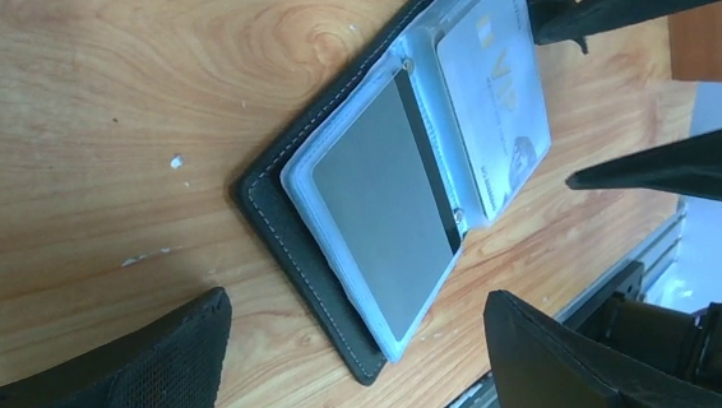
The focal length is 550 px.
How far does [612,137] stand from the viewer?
395 mm

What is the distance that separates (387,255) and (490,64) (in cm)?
8.3

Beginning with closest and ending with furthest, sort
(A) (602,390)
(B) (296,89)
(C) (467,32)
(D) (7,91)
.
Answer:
1. (A) (602,390)
2. (D) (7,91)
3. (B) (296,89)
4. (C) (467,32)

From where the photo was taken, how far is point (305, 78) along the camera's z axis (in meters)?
0.161

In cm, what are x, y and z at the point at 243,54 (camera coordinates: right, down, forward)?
(-3.0, -3.8, 14.4)

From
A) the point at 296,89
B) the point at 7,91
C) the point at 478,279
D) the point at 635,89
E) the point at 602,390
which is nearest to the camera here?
the point at 602,390

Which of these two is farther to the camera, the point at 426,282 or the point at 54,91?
the point at 426,282

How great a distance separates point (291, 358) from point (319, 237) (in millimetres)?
44

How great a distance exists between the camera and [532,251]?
12.49 inches

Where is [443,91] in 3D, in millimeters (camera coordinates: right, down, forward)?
(28, -39, 193)

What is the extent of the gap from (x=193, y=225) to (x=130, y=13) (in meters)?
0.051

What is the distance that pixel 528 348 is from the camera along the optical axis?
10.9 cm

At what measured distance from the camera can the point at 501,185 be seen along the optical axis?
235 millimetres

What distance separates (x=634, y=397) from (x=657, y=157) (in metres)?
0.130

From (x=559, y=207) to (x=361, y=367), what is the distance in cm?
19.1

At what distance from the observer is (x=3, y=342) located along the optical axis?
0.109 meters

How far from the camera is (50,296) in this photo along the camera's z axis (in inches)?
4.54

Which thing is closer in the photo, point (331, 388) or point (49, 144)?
point (49, 144)

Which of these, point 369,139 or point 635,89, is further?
point 635,89

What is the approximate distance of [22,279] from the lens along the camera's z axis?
11.1 centimetres

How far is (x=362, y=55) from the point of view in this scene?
174 mm

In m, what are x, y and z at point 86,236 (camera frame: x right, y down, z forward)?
(-0.060, 0.007, 0.119)

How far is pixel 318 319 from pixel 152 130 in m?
0.081
